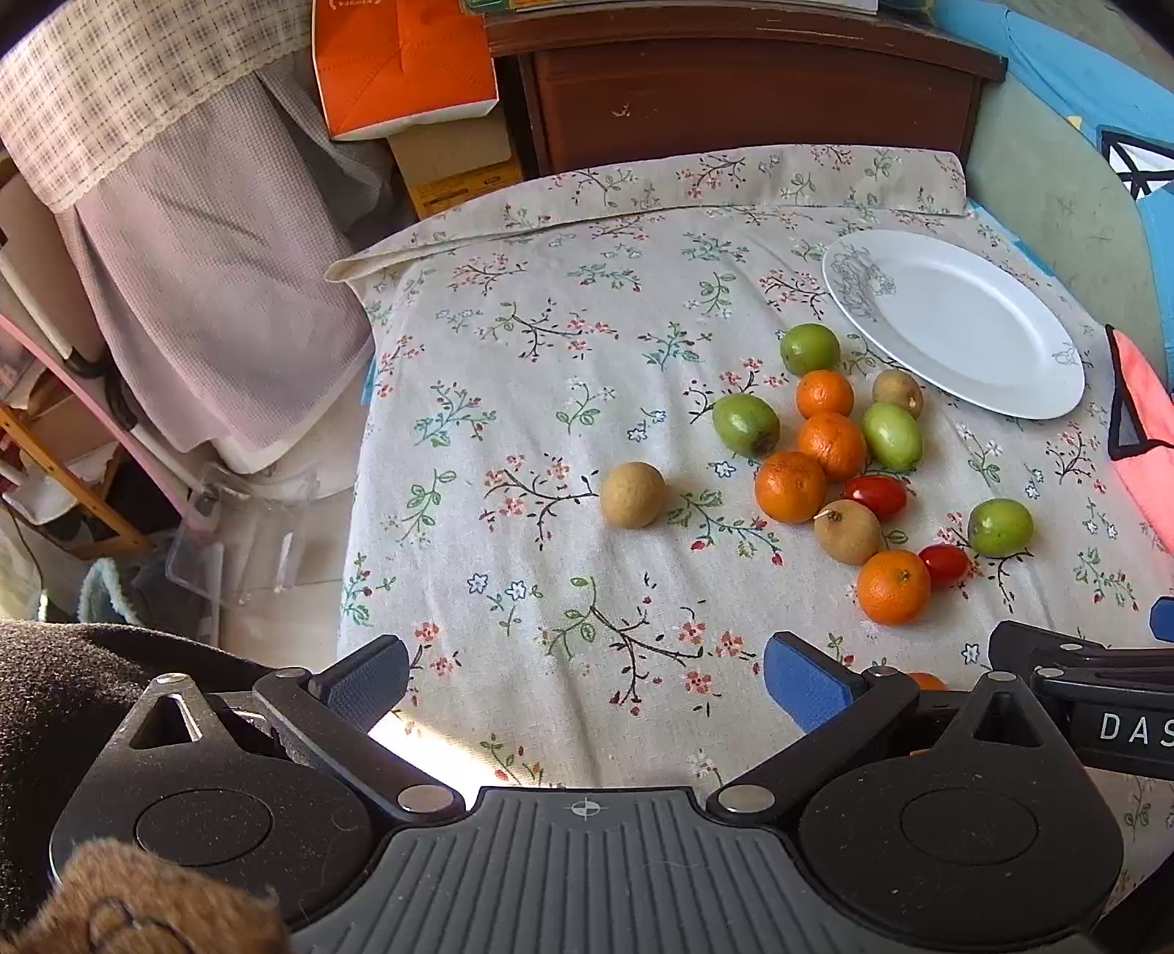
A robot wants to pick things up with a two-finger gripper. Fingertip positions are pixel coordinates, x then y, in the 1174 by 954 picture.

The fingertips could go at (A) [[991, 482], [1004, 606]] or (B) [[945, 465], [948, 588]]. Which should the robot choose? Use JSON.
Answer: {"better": "A", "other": "slips"}

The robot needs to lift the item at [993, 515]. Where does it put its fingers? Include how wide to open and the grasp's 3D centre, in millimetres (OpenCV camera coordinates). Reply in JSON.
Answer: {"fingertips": [[985, 493], [999, 589]], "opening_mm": 52, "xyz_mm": [190, 15, 206]}

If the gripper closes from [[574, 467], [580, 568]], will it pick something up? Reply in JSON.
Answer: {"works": false, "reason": "misses"}

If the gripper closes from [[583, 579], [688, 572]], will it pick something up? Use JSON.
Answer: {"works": false, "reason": "misses"}

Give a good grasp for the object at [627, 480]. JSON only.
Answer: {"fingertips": [[579, 511], [688, 500]]}

